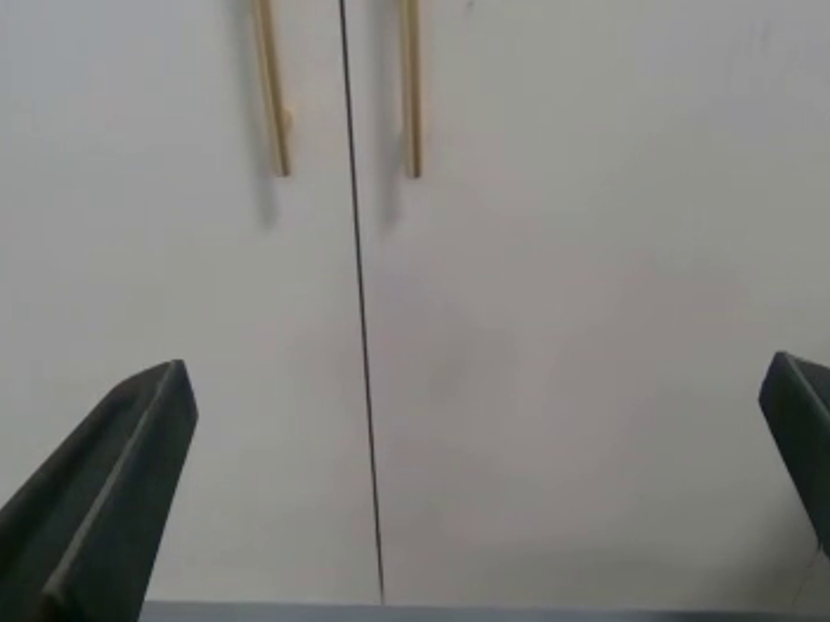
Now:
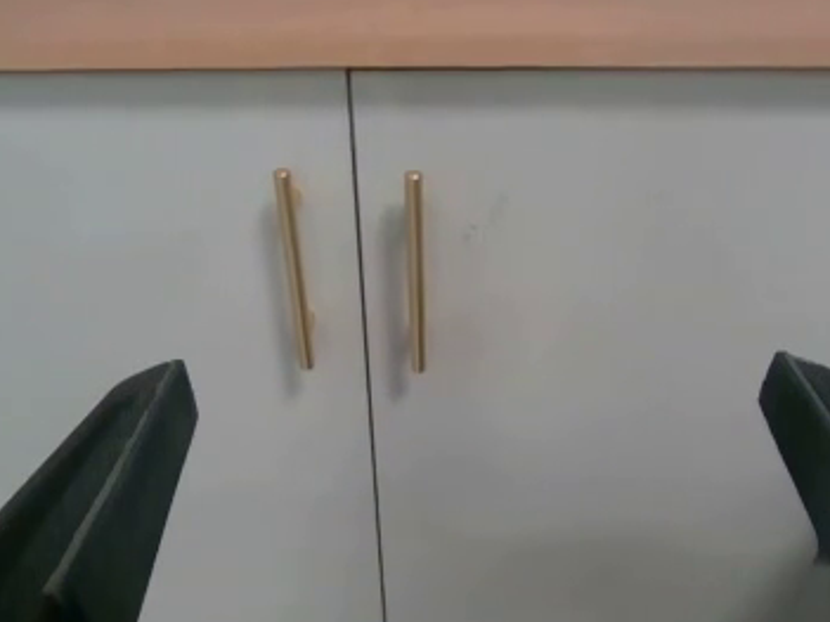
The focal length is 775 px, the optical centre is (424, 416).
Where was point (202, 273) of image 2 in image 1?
[158, 55]
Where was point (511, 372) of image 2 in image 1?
[521, 191]
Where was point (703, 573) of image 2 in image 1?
[735, 458]
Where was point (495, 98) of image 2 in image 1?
out of view
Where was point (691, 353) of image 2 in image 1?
[729, 164]
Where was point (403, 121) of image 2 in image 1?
out of view
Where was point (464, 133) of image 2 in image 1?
out of view
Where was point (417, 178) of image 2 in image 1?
out of view
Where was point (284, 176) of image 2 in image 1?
out of view
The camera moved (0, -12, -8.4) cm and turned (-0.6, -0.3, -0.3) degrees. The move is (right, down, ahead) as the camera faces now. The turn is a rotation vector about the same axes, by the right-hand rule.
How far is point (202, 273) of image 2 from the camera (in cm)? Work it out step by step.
Match in image 1: (158, 55)
Lens distortion: small
Without the rotation = (158, 55) rotated by (0.6, 0.3, 0.3) degrees = (163, 44)
Disparity in y = 44 - 273 = -229 px
Pixels from centre = 44 - 416 = -372 px
Depth = (focal length * move down - pixels from centre * move ahead) / disparity = (775 * (-12) - (-372) * (-8.4)) / (-229) = (-9300 - 3124.8) / (-229) = -12424.8 / (-229) = 54.3 cm
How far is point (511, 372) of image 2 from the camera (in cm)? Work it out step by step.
Match in image 1: (521, 191)
Lens distortion: small
Without the rotation = (521, 191) rotated by (0.6, 0.3, 0.3) degrees = (527, 183)
Disparity in y = 183 - 372 = -189 px
Pixels from centre = 183 - 416 = -233 px
Depth = (focal length * move down - pixels from centre * move ahead) / disparity = (775 * (-12) - (-233) * (-8.4)) / (-189) = (-9300 - 1957.2) / (-189) = -11257.2 / (-189) = 59.6 cm
